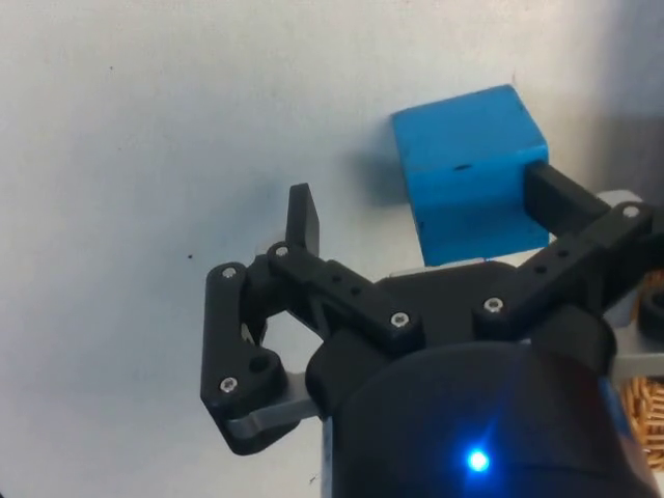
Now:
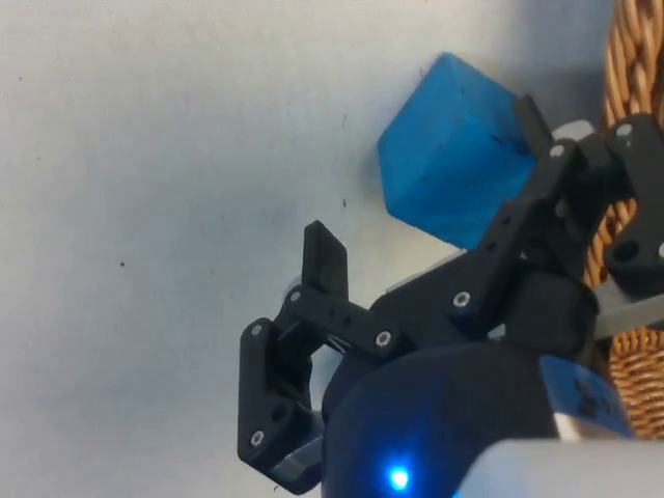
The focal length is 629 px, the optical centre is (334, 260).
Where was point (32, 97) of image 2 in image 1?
[122, 88]
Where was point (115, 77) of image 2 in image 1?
[208, 72]
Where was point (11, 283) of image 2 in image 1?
[78, 271]
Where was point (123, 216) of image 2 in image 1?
[198, 209]
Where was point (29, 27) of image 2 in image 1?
[127, 18]
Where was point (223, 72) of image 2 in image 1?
[316, 71]
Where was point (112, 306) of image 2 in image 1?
[175, 297]
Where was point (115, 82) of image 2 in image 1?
[207, 77]
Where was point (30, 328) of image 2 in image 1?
[91, 315]
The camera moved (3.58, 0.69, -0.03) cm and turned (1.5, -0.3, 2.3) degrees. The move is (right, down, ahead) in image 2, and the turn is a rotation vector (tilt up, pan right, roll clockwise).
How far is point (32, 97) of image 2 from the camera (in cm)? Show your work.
Same point in image 1: (122, 88)
Lens distortion: small
Without the rotation = (122, 88) rotated by (-1.5, 0.3, -2.3) degrees = (121, 114)
Disparity in x = 121 - 32 = 89 px
Pixels from centre = 121 - 334 = -213 px
Depth = (focal length * move right - pixels from centre * move ahead) / disparity = (629 * 3.58 - (-213) * (-0.03)) / 89 = (2251.82 - 6.39) / 89 = 2245.43 / 89 = 25.2 cm
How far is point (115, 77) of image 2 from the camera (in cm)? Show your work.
Same point in image 1: (208, 72)
Lens distortion: small
Without the rotation = (208, 72) rotated by (-1.5, 0.3, -2.3) degrees = (205, 95)
Disparity in x = 205 - 115 = 90 px
Pixels from centre = 205 - 334 = -129 px
Depth = (focal length * move right - pixels from centre * move ahead) / disparity = (629 * 3.58 - (-129) * (-0.03)) / 90 = (2251.82 - 3.87) / 90 = 2247.95 / 90 = 25.0 cm
